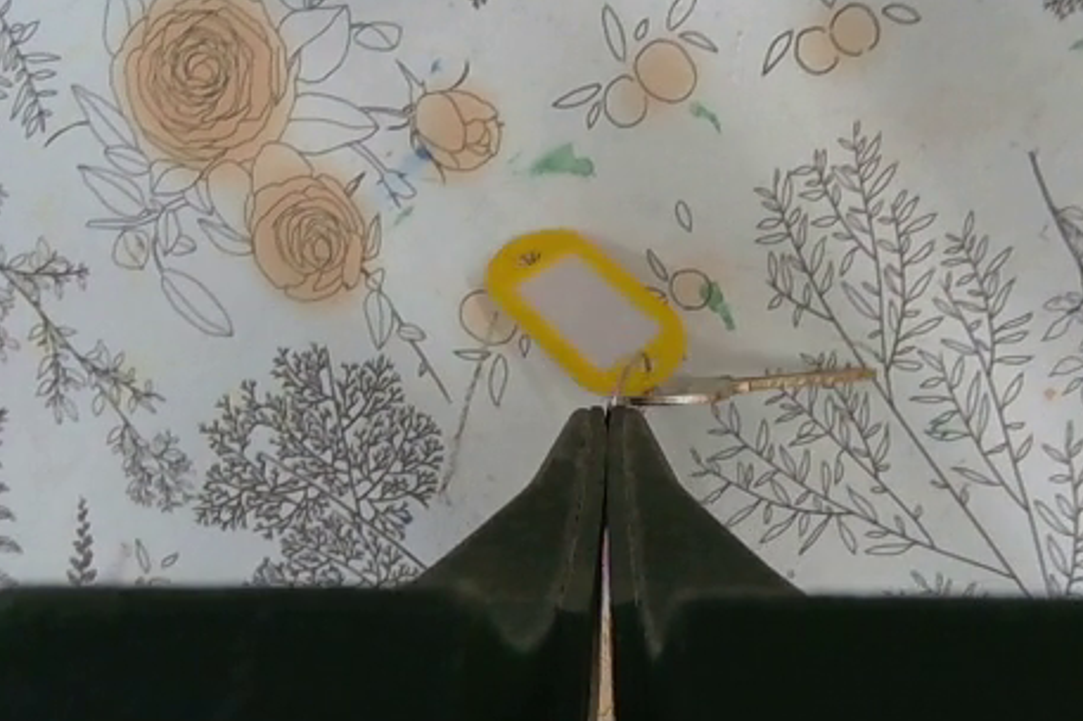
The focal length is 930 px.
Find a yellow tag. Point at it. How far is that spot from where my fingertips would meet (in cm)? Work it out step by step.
Where the fingertips would meet: at (608, 431), depth: about 14.9 cm
Yellow tag: at (577, 302), depth: about 18.5 cm
Forward = object depth - fingertip depth = 18.5 - 14.9 = 3.6 cm
Right of the fingertips: about -0.7 cm
Down from the fingertips: about -2.1 cm
Distance = sqrt(forward^2 + right^2 + down^2) = sqrt(3.6^2 + (-0.7)^2 + (-2.1)^2) = 4.2 cm
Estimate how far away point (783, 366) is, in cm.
18.5
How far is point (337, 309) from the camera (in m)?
0.198
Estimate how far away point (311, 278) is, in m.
0.198
